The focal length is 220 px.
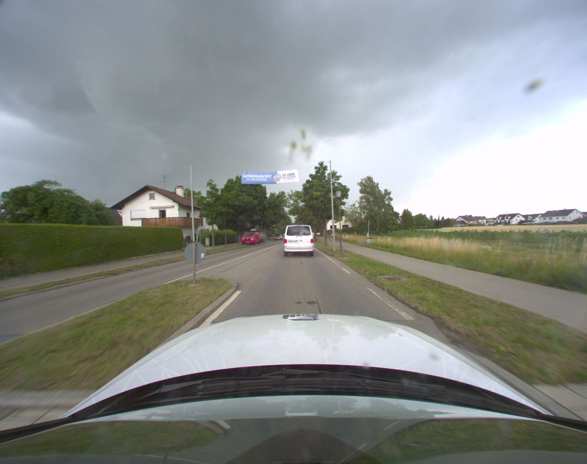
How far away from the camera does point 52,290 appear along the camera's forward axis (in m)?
6.94

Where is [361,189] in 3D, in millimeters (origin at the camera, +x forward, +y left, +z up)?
(63992, -18558, 11742)

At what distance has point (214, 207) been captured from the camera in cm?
1984

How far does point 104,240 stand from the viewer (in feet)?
39.6

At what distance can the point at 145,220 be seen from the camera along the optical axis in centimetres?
2929

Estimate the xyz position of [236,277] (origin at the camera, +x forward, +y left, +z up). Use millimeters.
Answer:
(7476, 2074, -1558)

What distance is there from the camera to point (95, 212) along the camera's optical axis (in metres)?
17.0

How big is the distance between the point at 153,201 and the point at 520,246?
40378mm

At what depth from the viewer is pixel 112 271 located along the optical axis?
980cm

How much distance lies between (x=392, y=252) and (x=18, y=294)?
17564 millimetres

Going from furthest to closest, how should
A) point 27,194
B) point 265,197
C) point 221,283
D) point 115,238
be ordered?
point 265,197 → point 27,194 → point 115,238 → point 221,283

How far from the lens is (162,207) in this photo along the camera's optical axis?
3028cm

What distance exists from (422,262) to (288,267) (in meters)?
6.44

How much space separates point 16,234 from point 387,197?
211 feet

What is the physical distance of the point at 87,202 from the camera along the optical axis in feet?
55.1

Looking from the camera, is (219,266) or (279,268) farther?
(219,266)

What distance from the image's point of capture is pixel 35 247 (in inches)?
355

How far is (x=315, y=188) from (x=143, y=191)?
2531 centimetres

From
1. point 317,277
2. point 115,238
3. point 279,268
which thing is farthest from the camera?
point 115,238

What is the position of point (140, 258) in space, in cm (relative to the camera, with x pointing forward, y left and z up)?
(1480, 1061, -187)

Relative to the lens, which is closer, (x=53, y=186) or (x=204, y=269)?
(x=204, y=269)

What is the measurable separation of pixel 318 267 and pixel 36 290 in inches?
362

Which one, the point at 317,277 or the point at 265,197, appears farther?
the point at 265,197
